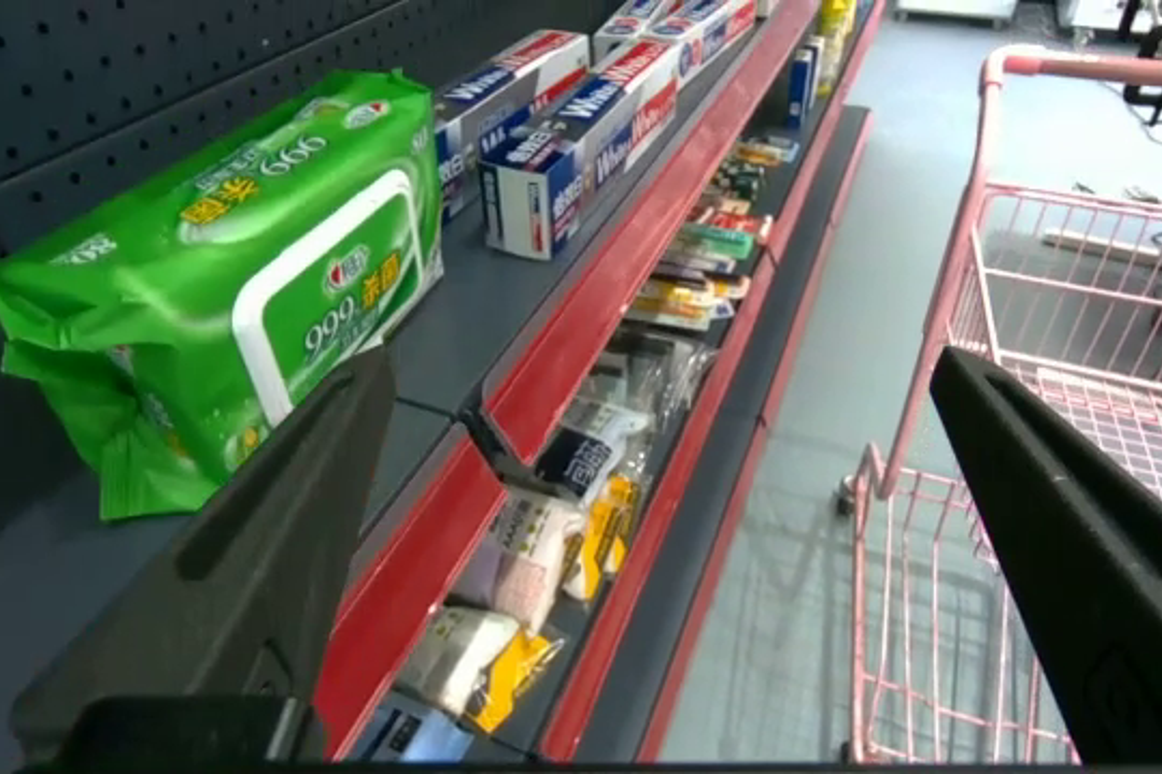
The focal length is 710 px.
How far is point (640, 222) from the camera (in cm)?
46.2
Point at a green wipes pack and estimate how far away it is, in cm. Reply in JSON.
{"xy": [229, 280], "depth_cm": 24.8}
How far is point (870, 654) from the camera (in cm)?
118.4
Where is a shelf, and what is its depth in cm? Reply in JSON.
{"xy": [551, 368], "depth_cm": 36.7}
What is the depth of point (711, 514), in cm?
123.2
